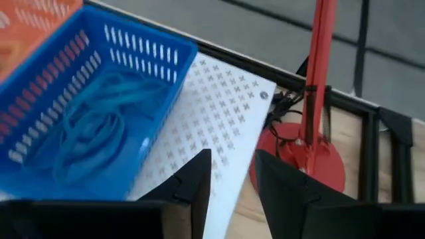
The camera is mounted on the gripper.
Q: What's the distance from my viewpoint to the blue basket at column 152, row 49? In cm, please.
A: 20.1
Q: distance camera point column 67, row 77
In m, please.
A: 0.207
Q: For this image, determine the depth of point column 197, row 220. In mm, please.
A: 70
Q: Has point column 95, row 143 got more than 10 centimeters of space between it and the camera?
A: Yes.
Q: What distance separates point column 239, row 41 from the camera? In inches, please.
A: 63.3
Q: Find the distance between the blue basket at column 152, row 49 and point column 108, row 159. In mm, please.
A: 107
